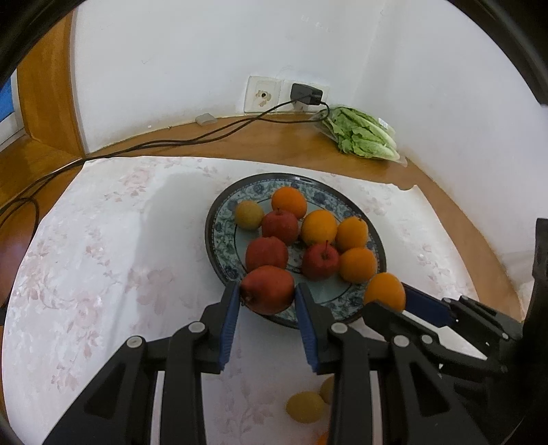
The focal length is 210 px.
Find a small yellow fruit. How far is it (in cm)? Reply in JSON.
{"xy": [248, 214], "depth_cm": 17.7}
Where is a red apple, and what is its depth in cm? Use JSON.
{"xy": [320, 258], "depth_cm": 15.6}
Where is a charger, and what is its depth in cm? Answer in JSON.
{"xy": [303, 93], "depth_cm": 38.8}
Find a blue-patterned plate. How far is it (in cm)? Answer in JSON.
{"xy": [227, 241], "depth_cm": 17.5}
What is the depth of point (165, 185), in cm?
22.2
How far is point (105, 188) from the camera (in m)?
0.198
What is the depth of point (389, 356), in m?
0.060
